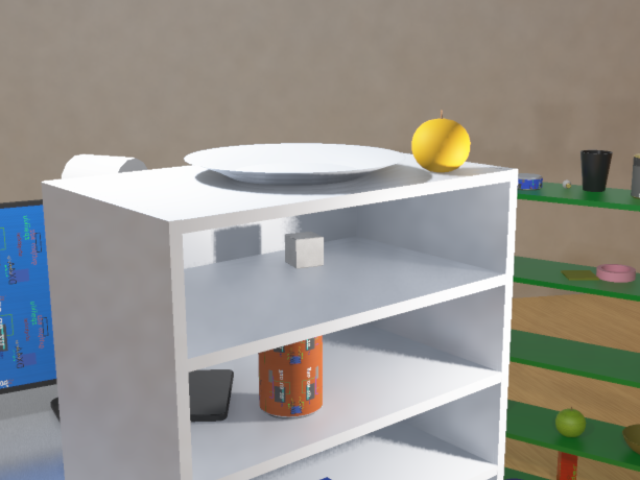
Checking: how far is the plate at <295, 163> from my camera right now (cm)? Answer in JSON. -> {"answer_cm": 109.7}
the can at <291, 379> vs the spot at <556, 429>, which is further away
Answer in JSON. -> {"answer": "spot at <556, 429>"}
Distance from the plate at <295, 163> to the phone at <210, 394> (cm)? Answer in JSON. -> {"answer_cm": 30.5}
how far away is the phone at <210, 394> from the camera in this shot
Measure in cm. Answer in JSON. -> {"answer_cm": 103.5}
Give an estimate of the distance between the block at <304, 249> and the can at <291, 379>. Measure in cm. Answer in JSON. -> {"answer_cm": 20.6}
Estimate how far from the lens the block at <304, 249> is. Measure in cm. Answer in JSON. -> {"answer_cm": 111.8}
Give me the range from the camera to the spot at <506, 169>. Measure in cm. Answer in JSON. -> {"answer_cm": 106.4}
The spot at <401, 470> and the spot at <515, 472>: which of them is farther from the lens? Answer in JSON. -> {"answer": "spot at <515, 472>"}
